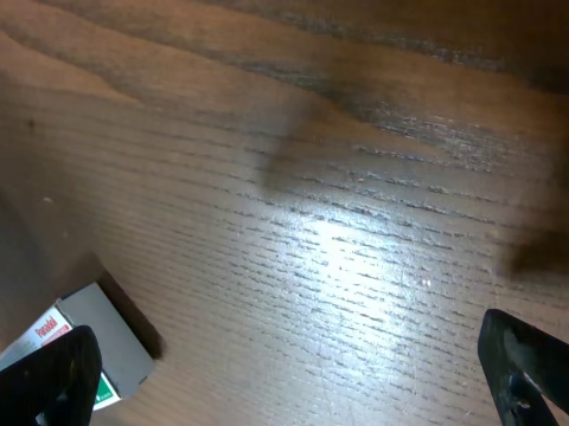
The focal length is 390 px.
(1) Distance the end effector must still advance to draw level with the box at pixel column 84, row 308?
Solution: ~7.1 centimetres
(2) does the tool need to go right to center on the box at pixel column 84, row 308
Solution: No
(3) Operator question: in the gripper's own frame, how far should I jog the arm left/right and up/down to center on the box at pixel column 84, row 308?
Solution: 9.1 centimetres to the left, 4.4 centimetres down
